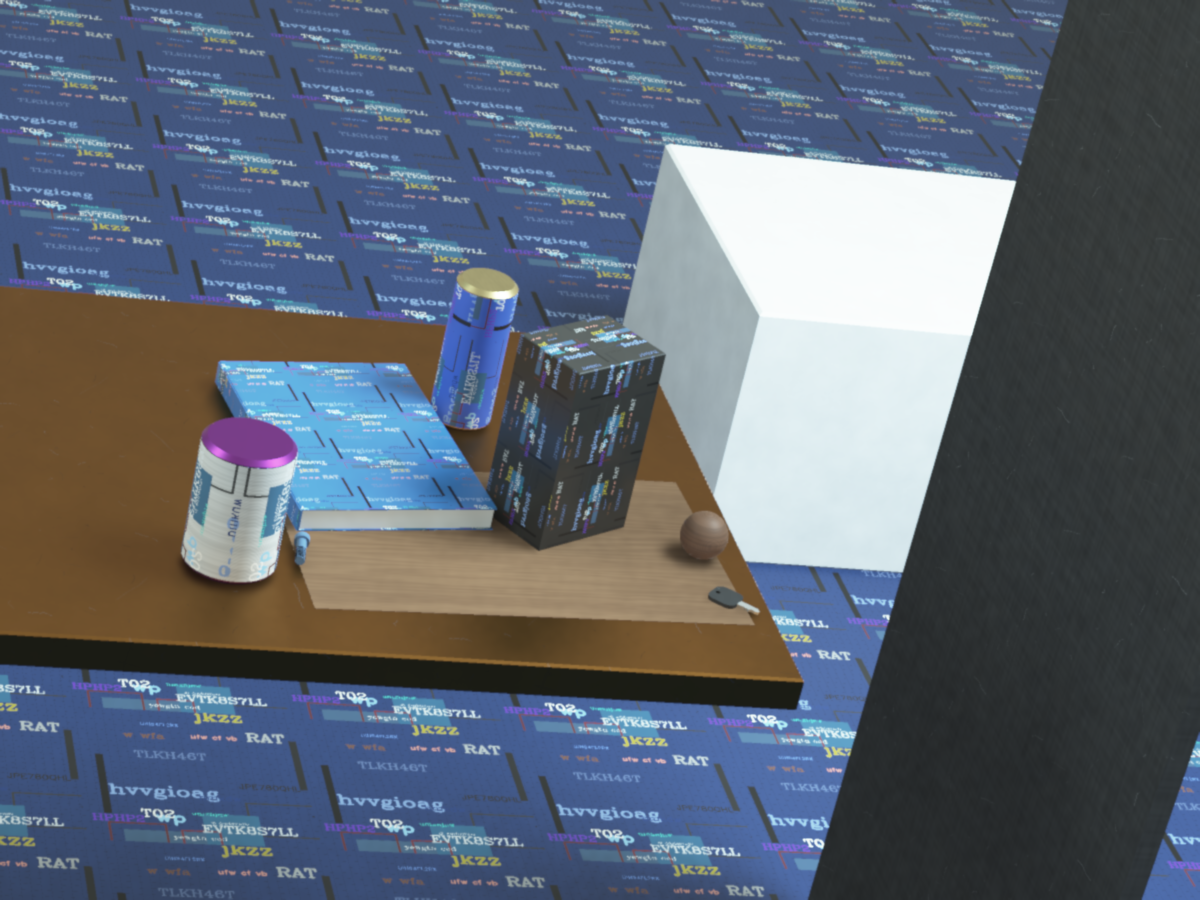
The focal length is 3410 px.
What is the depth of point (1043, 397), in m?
3.062
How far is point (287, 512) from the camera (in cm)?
272.5
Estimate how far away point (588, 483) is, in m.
2.760
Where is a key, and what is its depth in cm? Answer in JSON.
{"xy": [729, 599], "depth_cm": 274.7}
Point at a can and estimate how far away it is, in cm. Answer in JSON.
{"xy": [474, 348], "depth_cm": 287.4}
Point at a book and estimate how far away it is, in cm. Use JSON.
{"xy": [360, 446], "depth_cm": 280.9}
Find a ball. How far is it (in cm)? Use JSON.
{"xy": [704, 535], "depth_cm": 277.8}
